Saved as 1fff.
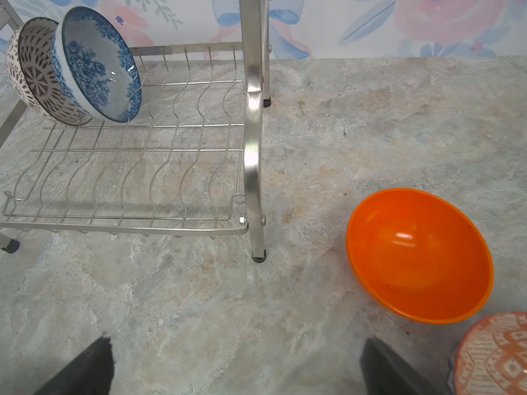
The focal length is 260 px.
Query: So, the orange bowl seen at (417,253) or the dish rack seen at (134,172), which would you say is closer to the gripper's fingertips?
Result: The orange bowl.
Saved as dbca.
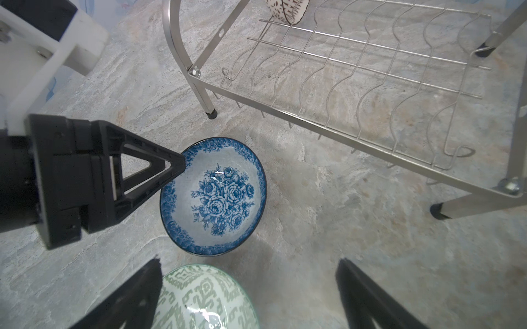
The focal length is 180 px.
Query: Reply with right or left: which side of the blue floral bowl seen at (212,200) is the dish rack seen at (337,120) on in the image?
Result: Right.
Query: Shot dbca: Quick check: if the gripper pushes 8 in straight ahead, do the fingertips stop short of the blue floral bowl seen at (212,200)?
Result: Nope.
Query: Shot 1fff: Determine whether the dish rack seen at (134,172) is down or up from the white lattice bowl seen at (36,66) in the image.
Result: Down.
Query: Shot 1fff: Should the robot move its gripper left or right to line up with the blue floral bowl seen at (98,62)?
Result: Left.
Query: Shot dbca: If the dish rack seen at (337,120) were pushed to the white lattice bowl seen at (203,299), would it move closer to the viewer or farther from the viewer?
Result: Closer.
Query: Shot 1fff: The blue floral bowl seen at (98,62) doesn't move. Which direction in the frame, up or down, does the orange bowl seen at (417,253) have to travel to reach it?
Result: Up.
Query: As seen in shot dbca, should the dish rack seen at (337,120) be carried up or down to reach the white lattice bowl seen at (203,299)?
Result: Down.
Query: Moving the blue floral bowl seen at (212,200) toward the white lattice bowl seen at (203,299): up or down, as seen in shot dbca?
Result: Down.
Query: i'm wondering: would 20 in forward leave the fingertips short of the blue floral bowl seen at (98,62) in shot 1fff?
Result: Nope.
